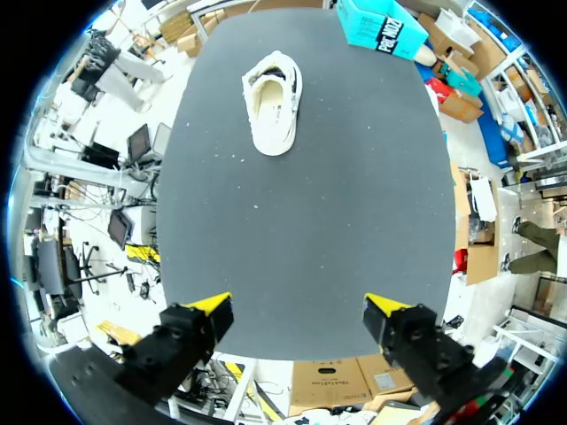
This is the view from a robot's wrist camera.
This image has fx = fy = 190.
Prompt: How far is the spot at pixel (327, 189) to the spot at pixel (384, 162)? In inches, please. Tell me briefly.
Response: About 5.3 in.

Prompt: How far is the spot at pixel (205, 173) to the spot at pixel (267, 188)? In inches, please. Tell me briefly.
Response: About 5.3 in.

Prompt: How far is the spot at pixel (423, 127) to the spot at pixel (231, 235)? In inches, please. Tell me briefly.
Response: About 19.6 in.

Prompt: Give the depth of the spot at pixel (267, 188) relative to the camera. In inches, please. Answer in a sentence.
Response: The spot at pixel (267, 188) sits about 13.0 in away.

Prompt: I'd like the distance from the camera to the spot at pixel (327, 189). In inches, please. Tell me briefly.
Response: Looks like 12.9 in.

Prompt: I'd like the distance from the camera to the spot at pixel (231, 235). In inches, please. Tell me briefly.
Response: Approximately 13.1 in.

